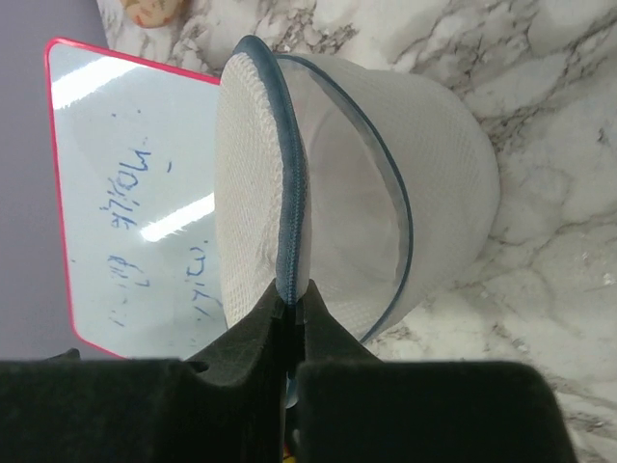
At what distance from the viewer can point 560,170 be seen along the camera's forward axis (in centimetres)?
25.3

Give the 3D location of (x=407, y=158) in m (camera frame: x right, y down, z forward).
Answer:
(0.047, -0.035, 0.200)

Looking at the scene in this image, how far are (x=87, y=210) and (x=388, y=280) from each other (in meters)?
0.43

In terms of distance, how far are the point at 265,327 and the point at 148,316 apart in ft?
1.64

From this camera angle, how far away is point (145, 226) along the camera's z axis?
0.48 meters

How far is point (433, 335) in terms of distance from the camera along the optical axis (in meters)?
0.35

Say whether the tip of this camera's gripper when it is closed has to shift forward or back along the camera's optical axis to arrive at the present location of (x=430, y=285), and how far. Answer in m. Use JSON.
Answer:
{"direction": "forward", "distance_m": 0.093}

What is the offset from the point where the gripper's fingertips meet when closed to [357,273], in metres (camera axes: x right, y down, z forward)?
(0.028, 0.000, 0.047)

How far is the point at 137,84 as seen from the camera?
1.365 ft

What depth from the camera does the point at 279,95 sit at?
0.455 ft

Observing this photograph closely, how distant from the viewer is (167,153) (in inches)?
17.17

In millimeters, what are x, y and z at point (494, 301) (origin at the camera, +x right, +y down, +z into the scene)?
(137, 52, 306)

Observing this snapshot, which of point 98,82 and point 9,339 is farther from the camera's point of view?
point 9,339

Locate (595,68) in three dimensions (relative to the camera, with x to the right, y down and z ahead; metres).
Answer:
(0.160, -0.091, 0.229)

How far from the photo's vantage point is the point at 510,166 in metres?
0.28

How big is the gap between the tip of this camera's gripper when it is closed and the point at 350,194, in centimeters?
6.2

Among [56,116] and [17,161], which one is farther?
[17,161]

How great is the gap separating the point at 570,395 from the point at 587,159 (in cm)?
15.9

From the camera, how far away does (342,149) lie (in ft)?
0.62

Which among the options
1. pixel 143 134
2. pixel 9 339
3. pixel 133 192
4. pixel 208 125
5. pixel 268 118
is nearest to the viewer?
pixel 268 118

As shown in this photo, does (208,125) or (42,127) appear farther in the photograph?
(42,127)

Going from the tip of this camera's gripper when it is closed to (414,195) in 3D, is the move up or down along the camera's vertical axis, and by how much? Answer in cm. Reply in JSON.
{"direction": "up", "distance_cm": 3.7}

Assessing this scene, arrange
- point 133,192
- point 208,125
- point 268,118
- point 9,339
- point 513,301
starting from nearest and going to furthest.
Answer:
point 268,118 < point 513,301 < point 208,125 < point 133,192 < point 9,339

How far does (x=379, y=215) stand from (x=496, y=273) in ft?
0.49

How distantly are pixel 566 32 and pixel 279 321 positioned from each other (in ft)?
0.80

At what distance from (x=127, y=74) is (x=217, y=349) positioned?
410 millimetres

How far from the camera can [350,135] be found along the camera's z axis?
0.19 metres
